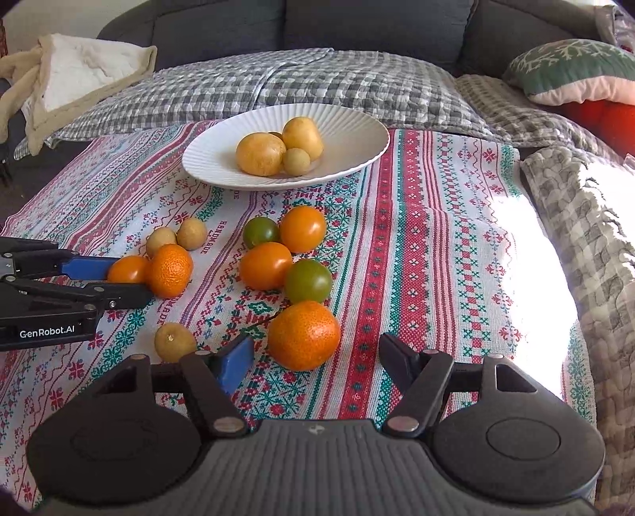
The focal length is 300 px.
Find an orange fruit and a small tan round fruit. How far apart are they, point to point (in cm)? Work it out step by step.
Orange fruit: pixel (303, 337), depth ≈ 13.7 cm
Small tan round fruit: pixel (175, 341), depth ≈ 14.9 cm
Gap in the image plane ≈ 7.3 cm
Depth gap = 14.9 - 13.7 = 1.2 cm
Total distance = √(gap in the image plane² + depth gap²) = √(7.3² + 1.2²) = 7.4 cm
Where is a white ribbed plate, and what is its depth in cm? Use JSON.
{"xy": [356, 138], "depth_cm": 29.4}
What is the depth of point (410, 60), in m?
0.60
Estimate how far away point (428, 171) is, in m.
0.28
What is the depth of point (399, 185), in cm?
26.9
